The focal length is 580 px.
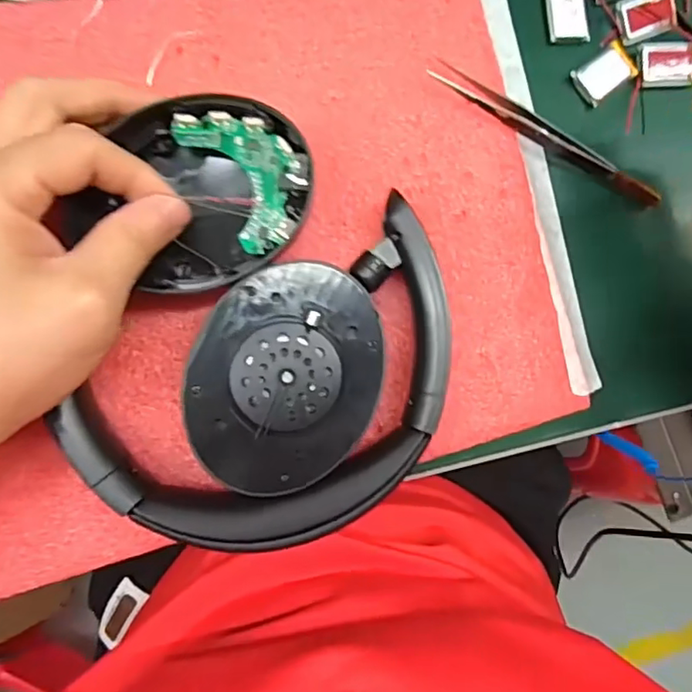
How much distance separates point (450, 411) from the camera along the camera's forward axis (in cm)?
25.9

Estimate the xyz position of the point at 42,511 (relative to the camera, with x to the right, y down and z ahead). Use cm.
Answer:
(-11.9, 6.5, 24.9)

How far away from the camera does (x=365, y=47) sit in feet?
0.85

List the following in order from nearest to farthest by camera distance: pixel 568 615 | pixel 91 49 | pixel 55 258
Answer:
pixel 55 258 → pixel 91 49 → pixel 568 615

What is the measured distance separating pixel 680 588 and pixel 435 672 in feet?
2.08

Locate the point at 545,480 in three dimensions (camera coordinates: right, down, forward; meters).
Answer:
(0.178, 0.118, 0.500)

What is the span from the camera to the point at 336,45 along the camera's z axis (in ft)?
0.85

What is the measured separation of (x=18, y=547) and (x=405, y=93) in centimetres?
24.9

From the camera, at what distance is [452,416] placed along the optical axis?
0.26 m

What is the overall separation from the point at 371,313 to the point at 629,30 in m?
0.20

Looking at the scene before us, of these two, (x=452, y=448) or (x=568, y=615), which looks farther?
(x=568, y=615)

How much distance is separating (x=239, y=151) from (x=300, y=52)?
0.06 m

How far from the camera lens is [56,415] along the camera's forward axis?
0.23 meters

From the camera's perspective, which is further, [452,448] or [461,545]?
[461,545]

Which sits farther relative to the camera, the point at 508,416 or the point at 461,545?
the point at 461,545

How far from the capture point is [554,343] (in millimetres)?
261

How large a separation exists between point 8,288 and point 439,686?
214mm

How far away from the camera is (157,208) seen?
0.22 m

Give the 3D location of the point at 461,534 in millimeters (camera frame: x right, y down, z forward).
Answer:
(81, 129, 397)

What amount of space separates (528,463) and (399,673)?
11.39 inches

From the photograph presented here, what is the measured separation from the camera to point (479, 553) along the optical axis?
38.8 cm

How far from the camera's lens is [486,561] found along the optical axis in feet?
1.26

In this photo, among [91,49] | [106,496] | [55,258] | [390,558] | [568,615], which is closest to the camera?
[55,258]
